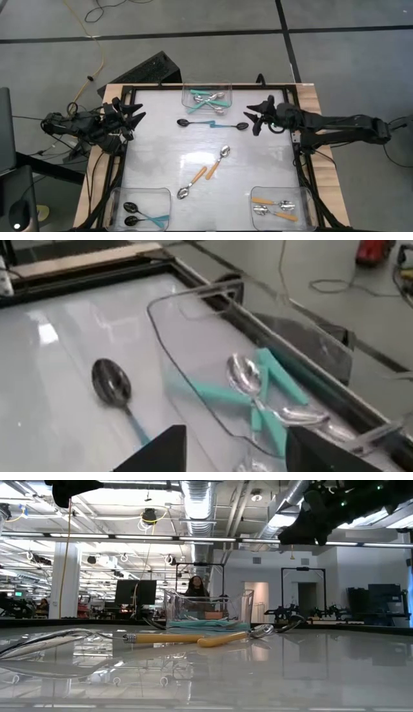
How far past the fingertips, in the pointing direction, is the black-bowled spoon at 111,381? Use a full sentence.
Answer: The forward distance from the fingertips along the tool axis to the black-bowled spoon at 111,381 is 0.316 m.
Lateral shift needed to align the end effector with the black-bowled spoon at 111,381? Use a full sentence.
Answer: Lining my fingers up with the black-bowled spoon at 111,381 takes a sideways move of 0.116 m to the left.
